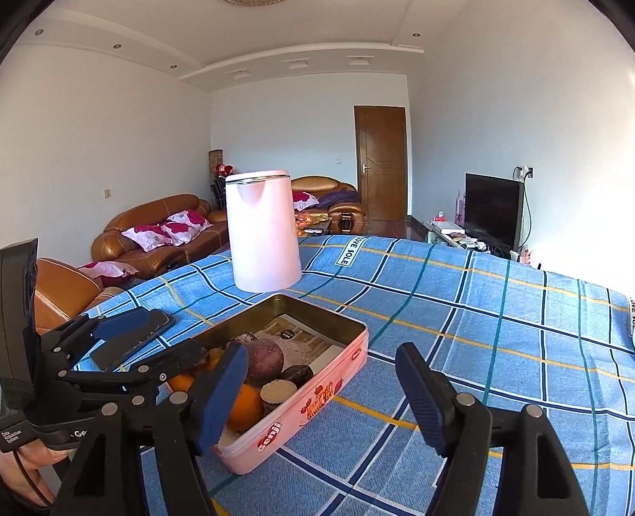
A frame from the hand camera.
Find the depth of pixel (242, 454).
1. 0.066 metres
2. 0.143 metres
2.
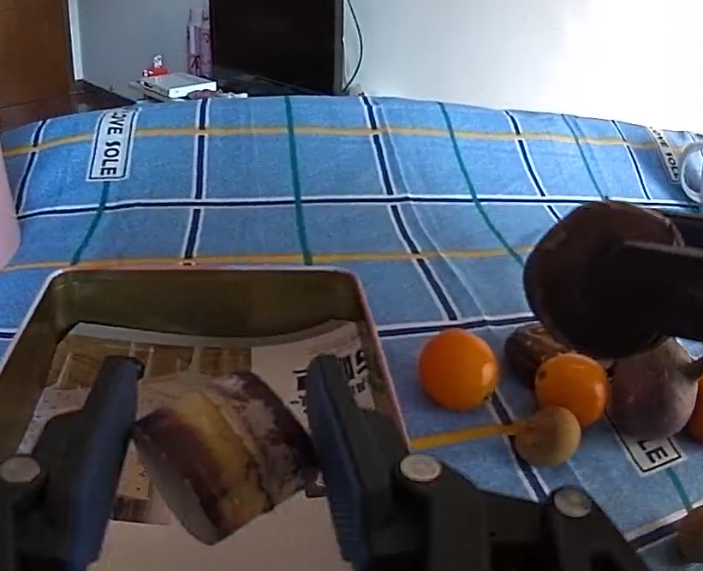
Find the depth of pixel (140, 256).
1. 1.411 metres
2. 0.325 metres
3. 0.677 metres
2.
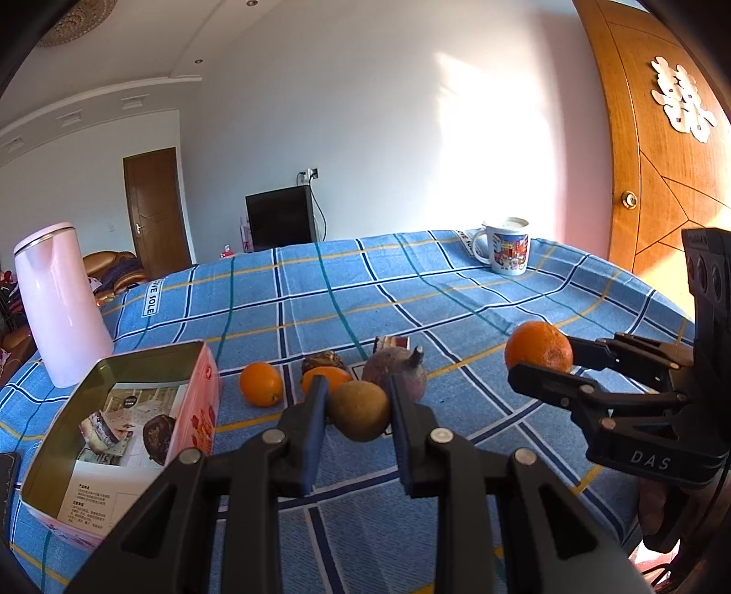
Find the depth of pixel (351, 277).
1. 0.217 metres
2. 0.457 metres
2.
